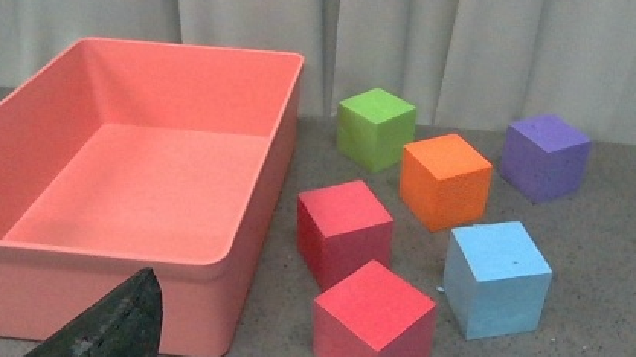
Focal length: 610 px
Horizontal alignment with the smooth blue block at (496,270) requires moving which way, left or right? Right
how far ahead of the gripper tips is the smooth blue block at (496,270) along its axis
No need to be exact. Around 10 inches
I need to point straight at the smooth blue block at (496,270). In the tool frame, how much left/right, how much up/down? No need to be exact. Right 4 inches, down 8 inches
